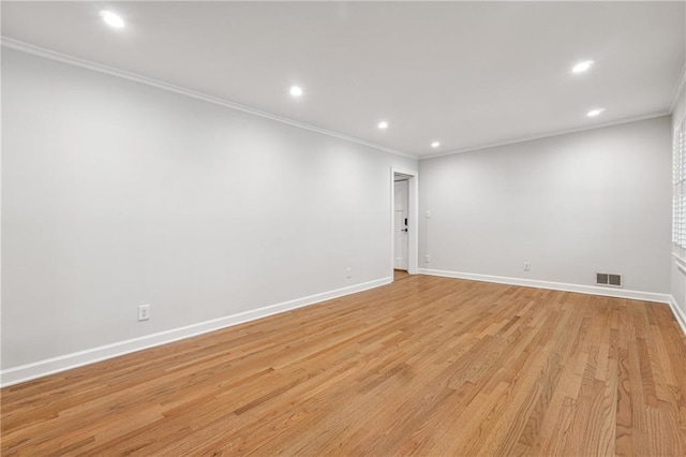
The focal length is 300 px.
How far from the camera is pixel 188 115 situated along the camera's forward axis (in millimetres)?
3053

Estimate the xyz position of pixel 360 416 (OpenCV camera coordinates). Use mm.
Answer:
(103, 1098, 1741)

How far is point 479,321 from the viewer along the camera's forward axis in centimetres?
337

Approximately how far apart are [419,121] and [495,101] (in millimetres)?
973

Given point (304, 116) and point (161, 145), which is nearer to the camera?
point (161, 145)

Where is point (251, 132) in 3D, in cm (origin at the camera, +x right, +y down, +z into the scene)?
(-109, -114, 356)

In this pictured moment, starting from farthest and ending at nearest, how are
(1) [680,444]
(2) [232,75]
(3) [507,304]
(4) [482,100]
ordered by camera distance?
(3) [507,304] > (4) [482,100] > (2) [232,75] > (1) [680,444]

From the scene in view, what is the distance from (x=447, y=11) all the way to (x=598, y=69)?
1.84 metres

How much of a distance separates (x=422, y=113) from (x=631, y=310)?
3.56 m

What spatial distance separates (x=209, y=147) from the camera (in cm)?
319

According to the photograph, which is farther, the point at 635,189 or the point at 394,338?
the point at 635,189

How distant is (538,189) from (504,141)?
1.00 meters

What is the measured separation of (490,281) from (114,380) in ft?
18.0

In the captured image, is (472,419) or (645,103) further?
(645,103)

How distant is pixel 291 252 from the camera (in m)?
3.95

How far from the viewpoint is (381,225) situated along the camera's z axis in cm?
537

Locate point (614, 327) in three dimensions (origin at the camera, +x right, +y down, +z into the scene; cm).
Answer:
(285, 104, 313)

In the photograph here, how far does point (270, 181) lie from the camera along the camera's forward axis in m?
3.73

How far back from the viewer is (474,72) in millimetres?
2758

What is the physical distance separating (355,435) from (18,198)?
2.86 metres

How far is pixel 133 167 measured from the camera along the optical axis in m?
2.70

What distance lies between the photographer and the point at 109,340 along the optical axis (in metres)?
2.57

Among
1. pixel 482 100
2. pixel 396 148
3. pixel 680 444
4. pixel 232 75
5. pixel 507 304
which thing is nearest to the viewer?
pixel 680 444
